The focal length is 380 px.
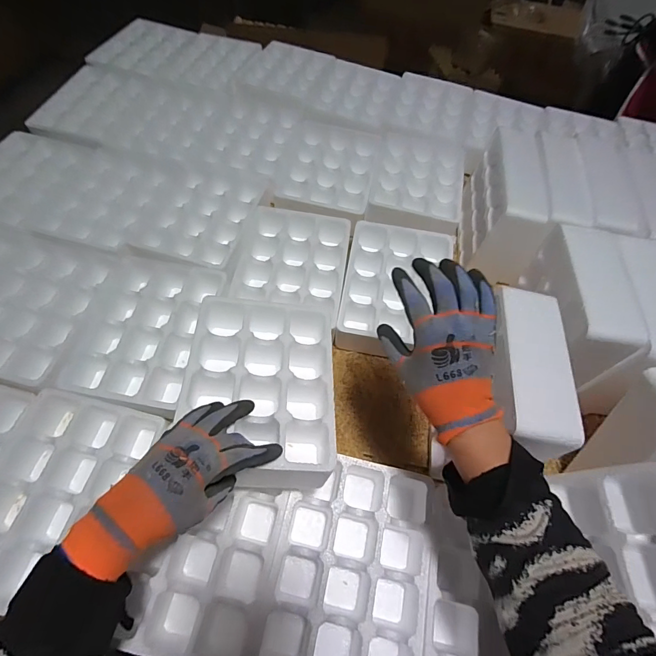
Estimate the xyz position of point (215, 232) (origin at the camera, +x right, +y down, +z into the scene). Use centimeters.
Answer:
(-20.3, -17.2, 69.2)

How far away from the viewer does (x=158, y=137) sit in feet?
2.701

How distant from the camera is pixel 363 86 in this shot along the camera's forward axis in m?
0.960

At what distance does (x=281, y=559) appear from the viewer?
0.460m

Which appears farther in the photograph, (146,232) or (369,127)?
(369,127)

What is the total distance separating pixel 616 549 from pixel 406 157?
0.754 meters

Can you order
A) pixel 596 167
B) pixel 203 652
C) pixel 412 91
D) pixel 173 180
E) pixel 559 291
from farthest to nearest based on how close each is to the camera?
1. pixel 412 91
2. pixel 173 180
3. pixel 596 167
4. pixel 559 291
5. pixel 203 652

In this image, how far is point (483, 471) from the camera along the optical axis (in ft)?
1.110

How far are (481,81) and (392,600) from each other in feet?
6.383

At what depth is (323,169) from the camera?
0.801 m

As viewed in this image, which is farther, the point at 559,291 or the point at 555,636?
the point at 559,291

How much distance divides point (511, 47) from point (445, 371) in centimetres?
189.7

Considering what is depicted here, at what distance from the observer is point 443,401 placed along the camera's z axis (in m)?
0.353

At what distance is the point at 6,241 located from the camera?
65.4cm

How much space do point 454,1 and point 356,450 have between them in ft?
6.341

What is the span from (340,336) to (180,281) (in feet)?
0.932

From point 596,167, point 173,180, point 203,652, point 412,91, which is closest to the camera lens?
point 203,652

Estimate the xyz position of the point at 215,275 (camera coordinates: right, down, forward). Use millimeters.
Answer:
(-190, -88, 646)

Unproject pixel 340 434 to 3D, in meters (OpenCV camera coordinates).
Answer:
(0.019, 0.166, 0.598)

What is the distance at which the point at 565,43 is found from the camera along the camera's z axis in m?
1.636

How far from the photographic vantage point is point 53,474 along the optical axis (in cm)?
48.5

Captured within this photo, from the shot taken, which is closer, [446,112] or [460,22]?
[446,112]

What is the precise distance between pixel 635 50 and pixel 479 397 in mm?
1225
